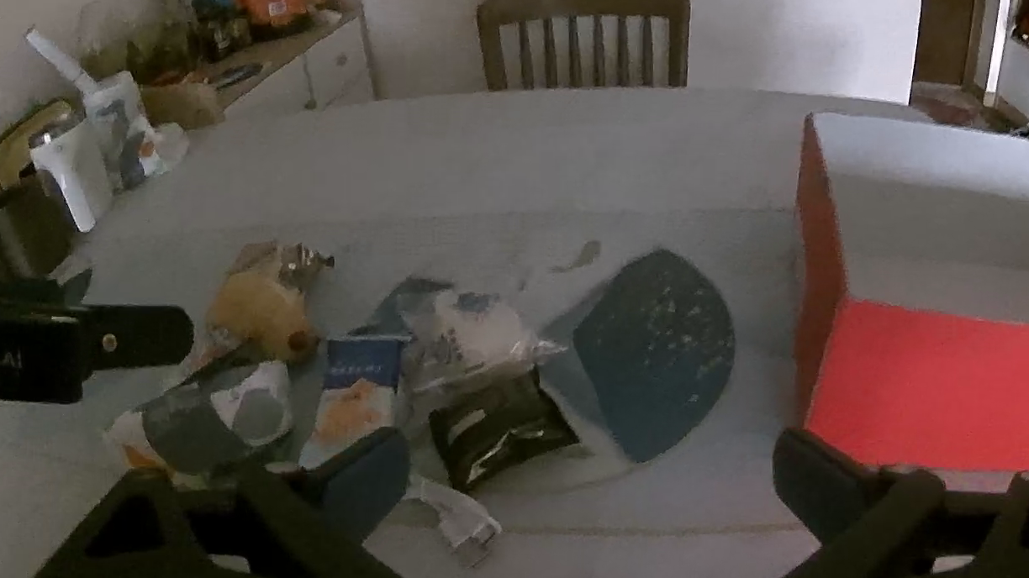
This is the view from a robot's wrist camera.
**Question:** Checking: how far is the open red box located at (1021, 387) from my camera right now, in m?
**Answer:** ~0.246m

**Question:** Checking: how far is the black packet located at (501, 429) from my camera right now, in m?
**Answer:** ~0.307m

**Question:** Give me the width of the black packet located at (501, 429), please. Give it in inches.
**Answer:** ~1.7in

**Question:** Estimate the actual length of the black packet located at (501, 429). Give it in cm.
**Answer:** ~6.7cm

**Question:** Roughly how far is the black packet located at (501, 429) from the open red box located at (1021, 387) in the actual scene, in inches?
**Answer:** ~10.2in

